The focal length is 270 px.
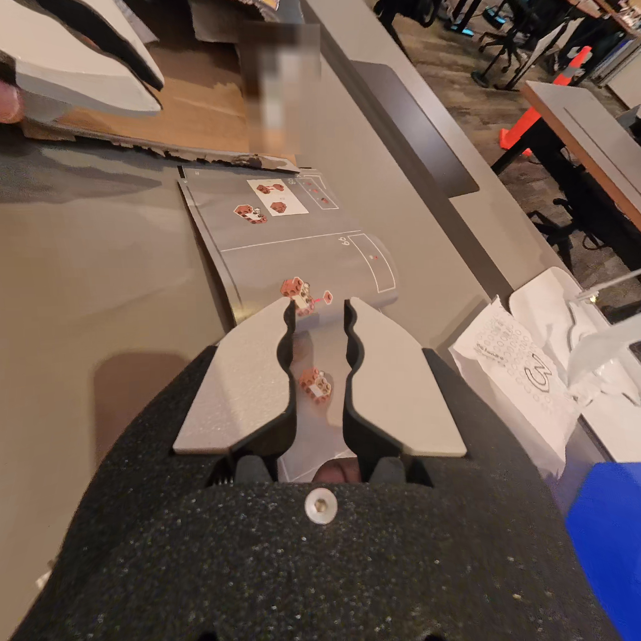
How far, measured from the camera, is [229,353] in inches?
3.55

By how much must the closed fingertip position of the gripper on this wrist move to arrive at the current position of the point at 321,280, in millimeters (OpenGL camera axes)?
(1, 17, -36)

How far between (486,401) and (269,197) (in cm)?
25.1

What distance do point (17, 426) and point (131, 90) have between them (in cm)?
17.5

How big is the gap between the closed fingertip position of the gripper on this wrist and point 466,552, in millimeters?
113

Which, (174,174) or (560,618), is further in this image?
(174,174)

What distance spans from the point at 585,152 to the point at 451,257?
1.321 metres

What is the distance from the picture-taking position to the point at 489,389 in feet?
0.723

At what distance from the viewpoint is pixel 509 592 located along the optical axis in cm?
4.1

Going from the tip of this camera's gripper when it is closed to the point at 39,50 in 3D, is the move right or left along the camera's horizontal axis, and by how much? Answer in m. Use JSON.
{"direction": "left", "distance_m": 0.111}

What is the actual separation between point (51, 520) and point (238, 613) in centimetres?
15.2

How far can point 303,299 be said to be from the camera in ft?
0.565

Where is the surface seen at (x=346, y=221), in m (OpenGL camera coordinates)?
(0.022, 0.084, -0.228)

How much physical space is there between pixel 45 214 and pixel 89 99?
3.61 inches

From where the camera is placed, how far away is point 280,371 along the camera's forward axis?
0.274 feet

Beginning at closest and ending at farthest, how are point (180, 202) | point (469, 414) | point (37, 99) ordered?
point (469, 414) < point (37, 99) < point (180, 202)

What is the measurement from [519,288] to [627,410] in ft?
0.586

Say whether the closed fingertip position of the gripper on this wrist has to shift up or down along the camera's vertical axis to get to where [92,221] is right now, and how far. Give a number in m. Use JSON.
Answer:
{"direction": "up", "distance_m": 0.057}

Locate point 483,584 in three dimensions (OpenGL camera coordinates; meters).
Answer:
(0.025, -0.040, -0.041)

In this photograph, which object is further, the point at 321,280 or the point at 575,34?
the point at 575,34

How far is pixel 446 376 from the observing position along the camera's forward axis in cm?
8.3

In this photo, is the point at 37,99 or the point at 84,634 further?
the point at 37,99

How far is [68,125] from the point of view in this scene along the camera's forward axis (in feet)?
0.585

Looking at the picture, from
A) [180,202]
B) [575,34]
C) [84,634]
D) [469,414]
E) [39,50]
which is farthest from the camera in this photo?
[575,34]

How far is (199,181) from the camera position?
0.218 m

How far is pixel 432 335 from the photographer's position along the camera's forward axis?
250 mm

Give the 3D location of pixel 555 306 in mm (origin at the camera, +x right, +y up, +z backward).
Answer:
(290, 17, -331)
